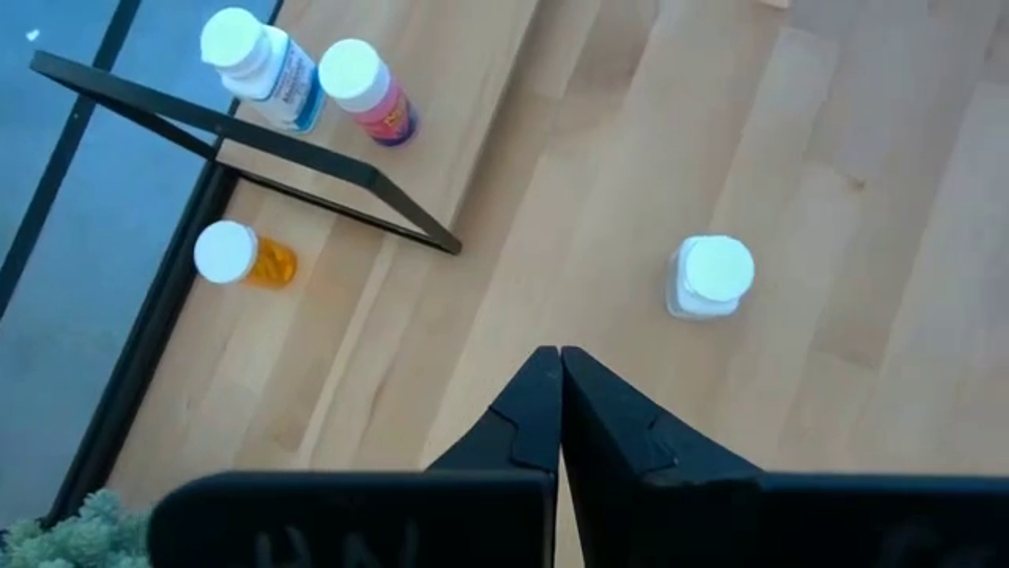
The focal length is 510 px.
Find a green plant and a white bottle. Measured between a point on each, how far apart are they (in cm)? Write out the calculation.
Green plant: at (100, 538), depth ≈ 31.2 cm
White bottle: at (268, 71), depth ≈ 32.3 cm
Difference in the image plane ≈ 30.9 cm
Depth difference = 32.3 − 31.2 = 1.1 cm
Straight-line distance = √(difference in the image plane² + depth difference²) = √(30.9² + 1.1²) = 30.9 cm
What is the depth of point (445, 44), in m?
0.38
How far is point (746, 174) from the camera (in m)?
0.39
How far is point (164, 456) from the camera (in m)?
0.42
